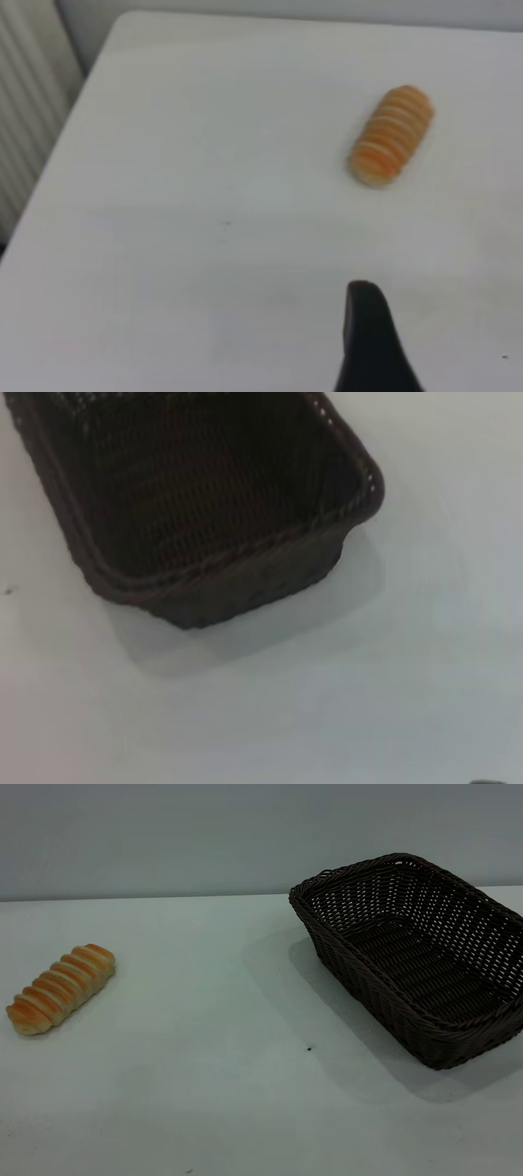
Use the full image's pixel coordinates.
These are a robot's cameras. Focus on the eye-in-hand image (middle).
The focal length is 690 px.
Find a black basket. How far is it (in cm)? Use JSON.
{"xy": [194, 494], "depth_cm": 55.0}
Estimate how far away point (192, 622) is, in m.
0.481
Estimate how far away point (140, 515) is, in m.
0.535
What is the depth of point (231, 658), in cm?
49.5
